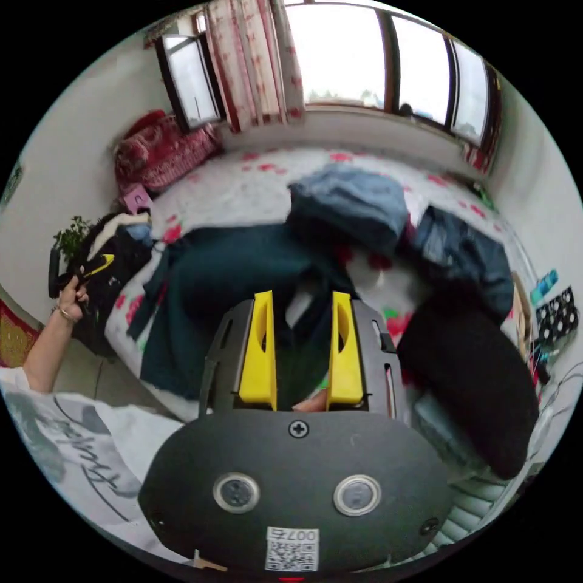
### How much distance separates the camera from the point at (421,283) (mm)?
approximately 415 mm

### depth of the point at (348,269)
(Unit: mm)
approximately 459 mm

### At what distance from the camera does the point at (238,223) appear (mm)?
approximately 599 mm

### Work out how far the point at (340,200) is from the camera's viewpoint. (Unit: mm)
approximately 393 mm

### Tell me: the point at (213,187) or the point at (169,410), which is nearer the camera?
the point at (169,410)

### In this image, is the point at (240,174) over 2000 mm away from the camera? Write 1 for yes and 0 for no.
0

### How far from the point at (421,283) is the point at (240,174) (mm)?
approximately 1177 mm

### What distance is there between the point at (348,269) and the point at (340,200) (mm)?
approximately 191 mm

